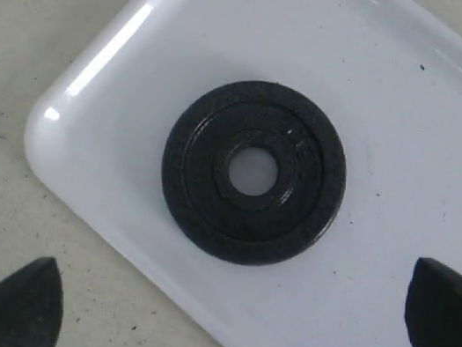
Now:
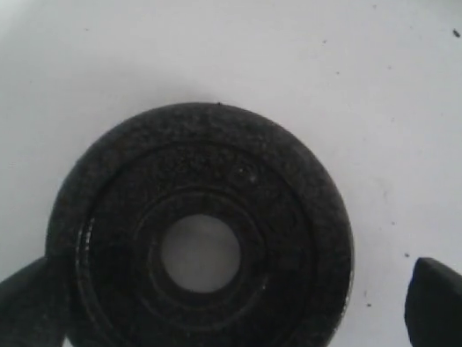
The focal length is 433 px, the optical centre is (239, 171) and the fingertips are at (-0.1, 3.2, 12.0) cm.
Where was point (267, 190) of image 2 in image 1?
[300, 136]
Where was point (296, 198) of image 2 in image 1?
[316, 140]
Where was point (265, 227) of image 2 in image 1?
[295, 157]
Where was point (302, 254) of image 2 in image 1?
[315, 176]
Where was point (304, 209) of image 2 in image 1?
[320, 148]
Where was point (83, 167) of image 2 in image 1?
[195, 108]
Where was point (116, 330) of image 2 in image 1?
[199, 206]
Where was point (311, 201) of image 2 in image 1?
[325, 142]
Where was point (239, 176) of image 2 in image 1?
[284, 125]
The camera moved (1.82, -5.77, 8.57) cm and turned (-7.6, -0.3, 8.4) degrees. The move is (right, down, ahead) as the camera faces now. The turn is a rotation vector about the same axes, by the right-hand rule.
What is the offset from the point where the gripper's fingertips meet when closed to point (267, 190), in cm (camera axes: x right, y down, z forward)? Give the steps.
Match in image 1: (300, 136)
Lens distortion: small
Corrected for the turn = (300, 136) rotated by (7.6, 0.3, -8.4) degrees = (293, 68)
Disparity in y = 68 - 190 = -122 px
Pixels from centre = 68 - 171 = -103 px
Depth = (focal length * move down - pixels from centre * move ahead) / disparity = (433 * (-5.77) - (-103) * 8.57) / (-122) = (-2498.41 - (-882.71)) / (-122) = -1615.7 / (-122) = 13.2 cm
Right of the camera = (x - centre x) * depth / focal length = (267 - 239) * 13.2 / 433 = 0.9 cm
Down from the camera = (y - centre y) * depth / focal length = (190 - 171) * 13.2 / 433 = 0.6 cm
From the fingertips = (right, down, depth) - fingertips = (0.9, 0.6, 13.2) - (-0.1, 3.2, 12.0) = (1.0, -2.6, 1.2) cm
Would closing now pinch that exact spot? no
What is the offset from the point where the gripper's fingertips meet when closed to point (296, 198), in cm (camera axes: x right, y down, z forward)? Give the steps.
Match in image 1: (316, 140)
Lens distortion: small
Corrected for the turn = (316, 140) rotated by (7.6, 0.3, -8.4) degrees = (310, 70)
Disparity in y = 70 - 198 = -128 px
Pixels from centre = 70 - 171 = -101 px
Depth = (focal length * move down - pixels from centre * move ahead) / disparity = (433 * (-5.77) - (-101) * 8.57) / (-128) = (-2498.41 - (-865.57)) / (-128) = -1632.84 / (-128) = 12.8 cm
Right of the camera = (x - centre x) * depth / focal length = (296 - 239) * 12.8 / 433 = 1.7 cm
Down from the camera = (y - centre y) * depth / focal length = (198 - 171) * 12.8 / 433 = 0.8 cm
From the fingertips = (right, down, depth) - fingertips = (1.7, 0.8, 12.8) - (-0.1, 3.2, 12.0) = (1.8, -2.4, 0.8) cm
Would closing now pinch that exact spot? no
